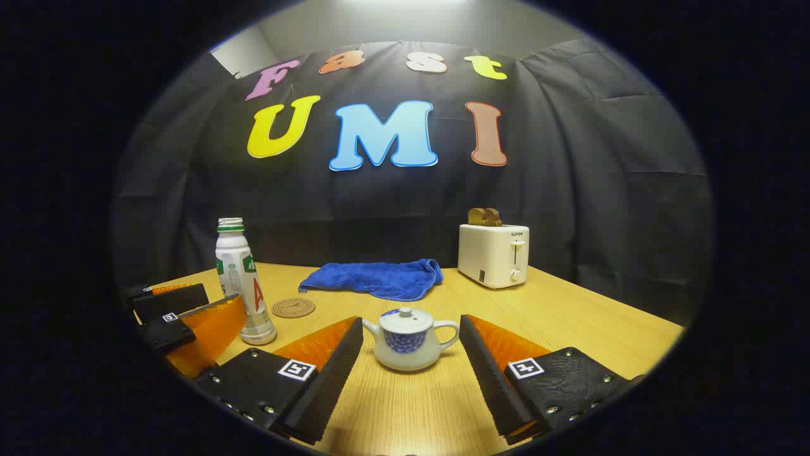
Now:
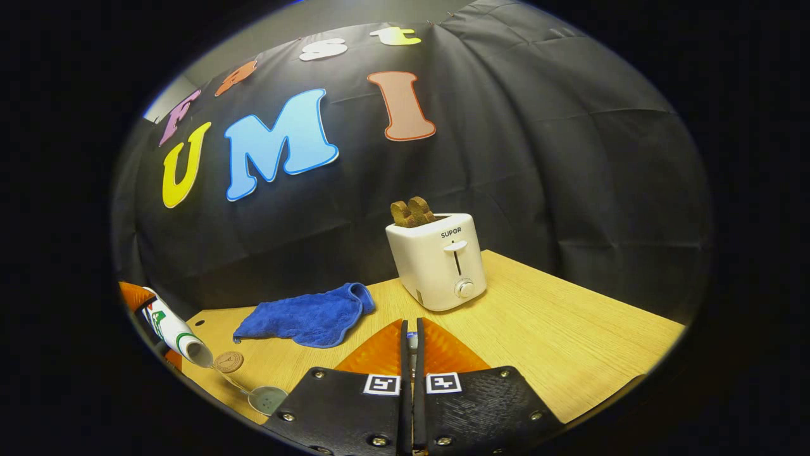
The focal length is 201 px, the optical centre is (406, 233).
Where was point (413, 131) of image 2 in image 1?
[491, 158]
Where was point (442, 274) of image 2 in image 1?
[505, 260]
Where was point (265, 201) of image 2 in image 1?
[365, 179]
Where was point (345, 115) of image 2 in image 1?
[444, 131]
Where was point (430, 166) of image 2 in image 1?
[498, 188]
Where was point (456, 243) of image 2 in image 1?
[519, 241]
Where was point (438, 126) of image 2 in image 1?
[508, 159]
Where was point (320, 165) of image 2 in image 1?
[421, 165]
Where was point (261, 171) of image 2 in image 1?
[369, 154]
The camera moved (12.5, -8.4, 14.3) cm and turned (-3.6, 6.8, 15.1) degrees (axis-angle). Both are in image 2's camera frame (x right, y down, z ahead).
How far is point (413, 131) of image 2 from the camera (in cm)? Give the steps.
In image 1: (491, 158)
Lens distortion: too large to triangulate
Estimated depth ≈ 52.8 cm
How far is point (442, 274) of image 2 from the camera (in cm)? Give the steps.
In image 1: (505, 260)
Lens distortion: too large to triangulate
Estimated depth ≈ 29.7 cm
